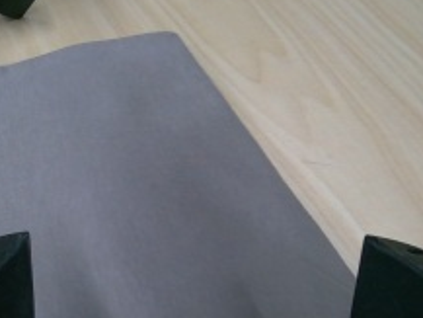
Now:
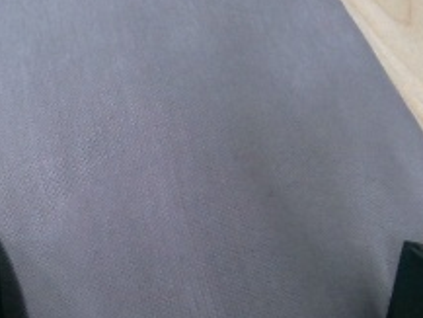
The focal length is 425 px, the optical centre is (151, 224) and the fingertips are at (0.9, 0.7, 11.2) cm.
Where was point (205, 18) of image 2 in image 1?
[114, 96]
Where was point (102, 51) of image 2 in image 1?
[50, 123]
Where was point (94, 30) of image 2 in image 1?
[46, 111]
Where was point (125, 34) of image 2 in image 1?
[64, 112]
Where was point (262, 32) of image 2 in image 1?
[152, 100]
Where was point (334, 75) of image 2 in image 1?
[199, 121]
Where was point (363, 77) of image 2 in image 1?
[220, 121]
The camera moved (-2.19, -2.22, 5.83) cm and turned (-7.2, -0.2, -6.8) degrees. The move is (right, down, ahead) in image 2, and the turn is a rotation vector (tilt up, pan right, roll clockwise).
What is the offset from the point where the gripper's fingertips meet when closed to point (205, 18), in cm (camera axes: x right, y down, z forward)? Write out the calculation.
Same point in image 1: (114, 96)
Lens distortion: small
With the camera's turn undone = (114, 96) rotated by (7.2, 0.2, 6.8) degrees = (133, 32)
Shift in x = 133 - 205 = -72 px
Pixels from centre = 133 - 151 = -18 px
Depth = (focal length * move right - pixels from centre * move ahead) / shift = (425 * (-2.19) - (-18) * 5.83) / (-72) = (-930.75 - (-104.94)) / (-72) = -825.81 / (-72) = 11.5 cm
Right of the camera = (x - centre x) * depth / focal length = (205 - 151) * 11.5 / 425 = 1.5 cm
Down from the camera = (y - centre y) * depth / focal length = (18 - 224) * 11.5 / 425 = -5.6 cm
Offset = (right, down, depth) - fingertips = (1.5, -5.6, 11.5) - (0.9, 0.7, 11.2) = (0.6, -6.3, 0.3) cm
If I closed now, would that point be between the fingertips? no
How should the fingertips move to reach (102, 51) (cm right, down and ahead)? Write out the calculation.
Same point in image 1: (50, 123)
Lens distortion: small
With the camera's turn undone = (50, 123) rotated by (7.2, 0.2, 6.8) degrees = (64, 53)
Shift in x = 64 - 102 = -38 px
Pixels from centre = 64 - 151 = -87 px
Depth = (focal length * move right - pixels from centre * move ahead) / shift = (425 * (-2.19) - (-87) * 5.83) / (-38) = (-930.75 - (-507.21)) / (-38) = -423.54 / (-38) = 11.1 cm
Right of the camera = (x - centre x) * depth / focal length = (102 - 151) * 11.1 / 425 = -1.3 cm
Down from the camera = (y - centre y) * depth / focal length = (51 - 224) * 11.1 / 425 = -4.5 cm
Offset = (right, down, depth) - fingertips = (-1.3, -4.5, 11.1) - (0.9, 0.7, 11.2) = (-2.2, -5.2, -0.1) cm
If I closed now, would that point be between the fingertips? no
